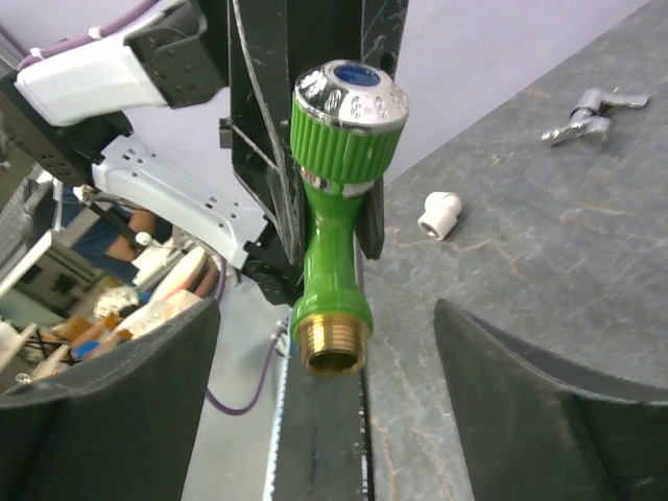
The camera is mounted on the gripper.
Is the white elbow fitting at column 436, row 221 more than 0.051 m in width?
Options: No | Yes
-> No
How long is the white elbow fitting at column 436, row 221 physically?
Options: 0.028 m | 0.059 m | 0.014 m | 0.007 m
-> 0.059 m
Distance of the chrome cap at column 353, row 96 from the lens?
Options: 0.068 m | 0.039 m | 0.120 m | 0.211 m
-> 0.120 m
